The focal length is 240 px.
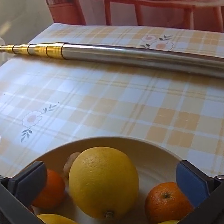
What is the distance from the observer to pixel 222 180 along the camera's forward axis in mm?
92

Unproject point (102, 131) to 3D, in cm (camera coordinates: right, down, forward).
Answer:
(-1.2, 2.3, 28.0)

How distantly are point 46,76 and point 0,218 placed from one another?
35.1cm

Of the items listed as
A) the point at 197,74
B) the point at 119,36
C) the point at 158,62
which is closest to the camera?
the point at 197,74

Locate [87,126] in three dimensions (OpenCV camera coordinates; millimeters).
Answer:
(-29, 17, 292)

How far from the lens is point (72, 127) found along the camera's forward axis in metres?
0.297

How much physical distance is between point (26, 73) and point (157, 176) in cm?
32.4

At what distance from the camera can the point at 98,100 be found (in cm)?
32.2

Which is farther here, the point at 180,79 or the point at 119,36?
the point at 119,36

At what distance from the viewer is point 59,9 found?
94.1 cm

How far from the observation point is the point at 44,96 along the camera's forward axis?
35.9 centimetres

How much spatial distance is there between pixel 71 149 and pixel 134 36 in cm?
28.0

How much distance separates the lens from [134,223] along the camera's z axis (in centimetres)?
17.3

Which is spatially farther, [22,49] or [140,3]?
[140,3]

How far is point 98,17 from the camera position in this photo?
2.879ft

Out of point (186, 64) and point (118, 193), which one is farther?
point (186, 64)

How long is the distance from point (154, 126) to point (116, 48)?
0.493 ft

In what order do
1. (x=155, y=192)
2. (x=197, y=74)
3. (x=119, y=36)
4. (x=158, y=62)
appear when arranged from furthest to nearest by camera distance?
(x=119, y=36)
(x=158, y=62)
(x=197, y=74)
(x=155, y=192)

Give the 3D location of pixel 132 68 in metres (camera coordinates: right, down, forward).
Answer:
(0.031, -0.065, 0.357)

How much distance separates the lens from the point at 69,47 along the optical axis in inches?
15.79

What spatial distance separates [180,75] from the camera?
31.9 centimetres

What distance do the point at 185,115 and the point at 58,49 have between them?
10.06 inches

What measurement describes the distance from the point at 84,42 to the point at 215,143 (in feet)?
1.077
